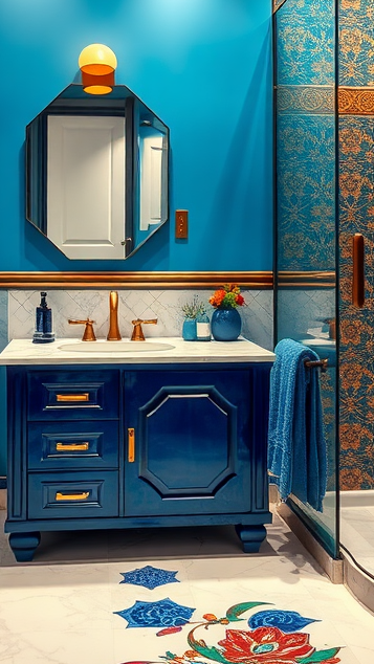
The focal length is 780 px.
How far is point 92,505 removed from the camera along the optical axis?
287cm

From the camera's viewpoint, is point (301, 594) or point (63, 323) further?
point (63, 323)

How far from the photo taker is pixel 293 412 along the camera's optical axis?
2.77m

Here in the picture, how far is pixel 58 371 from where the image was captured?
2814mm

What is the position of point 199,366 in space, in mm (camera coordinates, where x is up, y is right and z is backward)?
(-125, 46, -2888)

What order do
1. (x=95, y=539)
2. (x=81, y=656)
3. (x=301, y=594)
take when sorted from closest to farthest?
1. (x=81, y=656)
2. (x=301, y=594)
3. (x=95, y=539)

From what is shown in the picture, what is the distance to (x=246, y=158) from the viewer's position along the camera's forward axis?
3.43 metres

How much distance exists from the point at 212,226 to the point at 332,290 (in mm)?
956

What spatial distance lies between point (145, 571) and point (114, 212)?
149 cm

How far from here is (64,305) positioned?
339cm

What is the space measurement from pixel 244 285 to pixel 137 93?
97 cm

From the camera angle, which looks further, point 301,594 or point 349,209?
point 349,209

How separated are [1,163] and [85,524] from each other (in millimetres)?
1550

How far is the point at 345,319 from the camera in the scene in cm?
326

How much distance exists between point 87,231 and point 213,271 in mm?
583

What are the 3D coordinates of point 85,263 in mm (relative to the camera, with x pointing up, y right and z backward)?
(302, -446, -3391)

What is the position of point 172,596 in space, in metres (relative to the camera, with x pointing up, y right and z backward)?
(-0.86, -0.05, -2.59)

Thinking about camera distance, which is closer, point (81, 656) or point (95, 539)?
point (81, 656)

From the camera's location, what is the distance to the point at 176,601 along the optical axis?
2.55 metres

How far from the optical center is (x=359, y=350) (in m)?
3.33

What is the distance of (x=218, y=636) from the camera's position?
2.32m

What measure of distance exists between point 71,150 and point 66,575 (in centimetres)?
173

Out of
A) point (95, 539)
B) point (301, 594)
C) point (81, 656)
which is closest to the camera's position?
point (81, 656)
